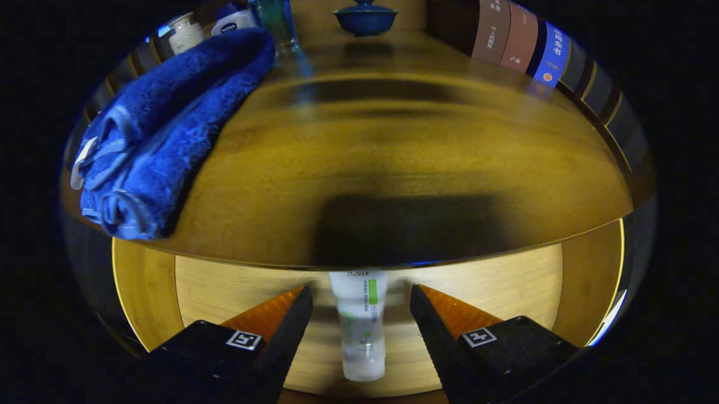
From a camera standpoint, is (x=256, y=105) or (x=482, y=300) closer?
(x=256, y=105)

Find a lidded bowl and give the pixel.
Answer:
[364, 18]

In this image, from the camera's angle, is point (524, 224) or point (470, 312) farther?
point (470, 312)

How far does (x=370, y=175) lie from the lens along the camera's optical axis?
70mm

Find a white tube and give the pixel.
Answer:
[363,326]

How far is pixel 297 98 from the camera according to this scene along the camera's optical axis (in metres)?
0.10

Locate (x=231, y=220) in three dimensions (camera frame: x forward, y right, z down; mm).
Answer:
(67, -49, 7)

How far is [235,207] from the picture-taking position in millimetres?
69

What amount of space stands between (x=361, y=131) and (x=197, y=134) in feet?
0.27

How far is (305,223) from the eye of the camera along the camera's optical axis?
0.213ft

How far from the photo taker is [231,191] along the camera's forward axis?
73 millimetres

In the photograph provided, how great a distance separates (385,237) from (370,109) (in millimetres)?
66

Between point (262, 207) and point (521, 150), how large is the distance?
0.12m

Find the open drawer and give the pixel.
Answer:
(144, 288)

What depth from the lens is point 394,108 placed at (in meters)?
0.09

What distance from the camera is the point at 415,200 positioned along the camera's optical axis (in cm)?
6.5

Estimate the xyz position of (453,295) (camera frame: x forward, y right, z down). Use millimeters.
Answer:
(154, 86, 97)

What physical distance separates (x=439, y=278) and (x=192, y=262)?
0.28 meters

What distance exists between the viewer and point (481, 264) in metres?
0.16

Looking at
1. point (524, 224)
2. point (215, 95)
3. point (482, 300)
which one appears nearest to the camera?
point (524, 224)
